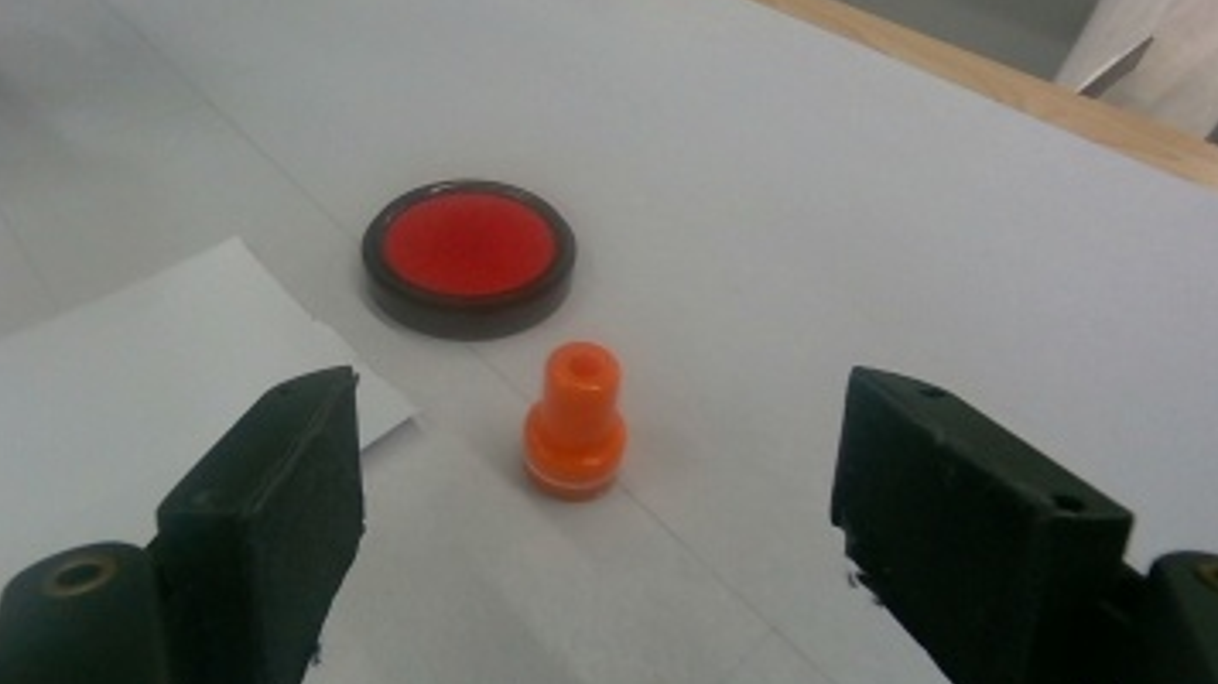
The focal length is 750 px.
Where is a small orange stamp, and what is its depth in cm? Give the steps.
Pixel: (579, 422)
Edge pixels: (574, 343), (574, 497)
Span in the image = 497 − 343 = 154 px
Actual span ≈ 3.9 cm
Distance from the camera = focal length × actual span / span in the image = 750 × 3.9 / 154 = 19.0 cm
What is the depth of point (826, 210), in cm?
28.3
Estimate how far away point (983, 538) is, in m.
0.073
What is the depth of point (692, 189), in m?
0.290
